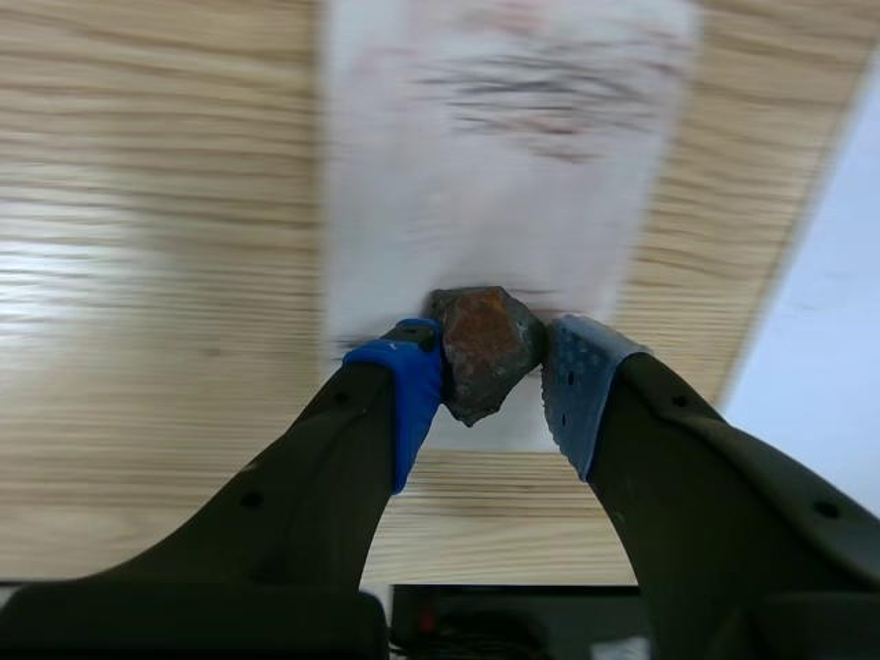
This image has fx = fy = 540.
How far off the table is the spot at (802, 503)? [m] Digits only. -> 0.069
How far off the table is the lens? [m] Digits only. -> 0.115
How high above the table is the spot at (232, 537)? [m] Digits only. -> 0.070
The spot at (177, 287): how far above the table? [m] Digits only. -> 0.000
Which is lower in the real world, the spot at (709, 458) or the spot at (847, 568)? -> spot at (709, 458)
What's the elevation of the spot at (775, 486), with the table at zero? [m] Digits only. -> 0.066
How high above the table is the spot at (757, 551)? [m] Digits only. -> 0.071
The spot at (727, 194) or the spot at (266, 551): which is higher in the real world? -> spot at (266, 551)
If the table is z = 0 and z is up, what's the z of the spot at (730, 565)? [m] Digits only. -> 0.069
